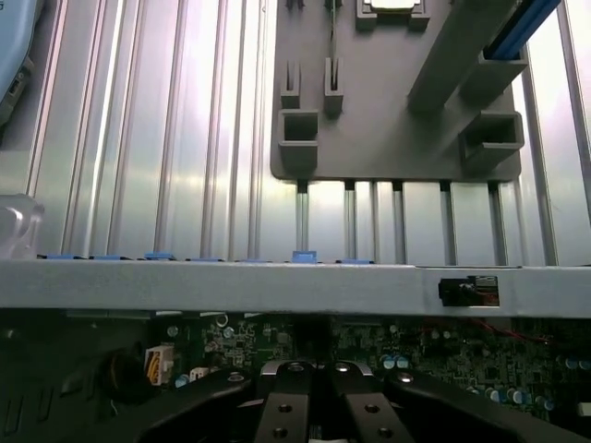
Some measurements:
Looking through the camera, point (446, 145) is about 30 cm away.
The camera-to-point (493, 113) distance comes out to 27 cm.
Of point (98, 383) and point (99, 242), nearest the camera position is point (98, 383).
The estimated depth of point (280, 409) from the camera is 9 cm.
